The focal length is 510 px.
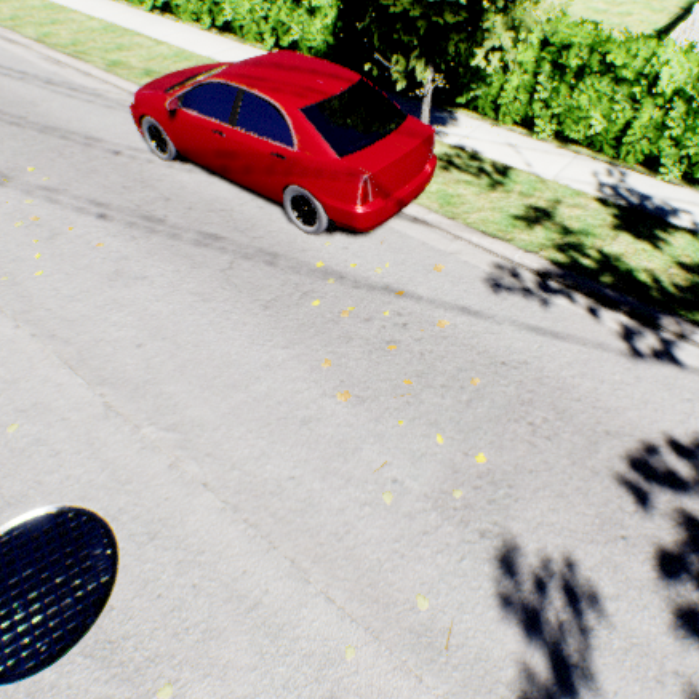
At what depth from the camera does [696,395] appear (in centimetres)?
510

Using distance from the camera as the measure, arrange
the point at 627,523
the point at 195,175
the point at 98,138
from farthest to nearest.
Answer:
1. the point at 98,138
2. the point at 195,175
3. the point at 627,523

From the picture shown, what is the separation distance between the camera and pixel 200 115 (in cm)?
673

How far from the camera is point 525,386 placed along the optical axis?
16.9 ft

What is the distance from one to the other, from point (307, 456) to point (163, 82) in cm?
627

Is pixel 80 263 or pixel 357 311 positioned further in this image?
pixel 80 263

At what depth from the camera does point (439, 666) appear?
3.68 metres

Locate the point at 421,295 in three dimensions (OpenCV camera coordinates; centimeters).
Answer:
(86, -67, 601)

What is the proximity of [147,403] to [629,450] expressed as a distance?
4.48 metres

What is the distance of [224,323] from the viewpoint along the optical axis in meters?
5.68

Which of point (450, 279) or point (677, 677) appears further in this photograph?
point (450, 279)

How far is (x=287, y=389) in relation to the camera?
5118 mm

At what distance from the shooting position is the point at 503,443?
15.6 feet

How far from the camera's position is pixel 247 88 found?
20.2 ft

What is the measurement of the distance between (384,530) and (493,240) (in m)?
3.99

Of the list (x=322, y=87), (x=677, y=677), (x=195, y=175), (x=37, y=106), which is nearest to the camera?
(x=677, y=677)

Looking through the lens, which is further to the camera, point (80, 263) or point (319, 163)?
point (80, 263)

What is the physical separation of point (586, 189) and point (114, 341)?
676cm

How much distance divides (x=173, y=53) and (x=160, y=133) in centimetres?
470

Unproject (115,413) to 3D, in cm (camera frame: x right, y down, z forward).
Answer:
(-215, 55, 494)

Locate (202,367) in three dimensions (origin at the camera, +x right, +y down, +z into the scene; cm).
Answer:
(-147, 14, 529)

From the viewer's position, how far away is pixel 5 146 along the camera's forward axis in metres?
8.14

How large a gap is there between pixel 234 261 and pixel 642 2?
17302mm
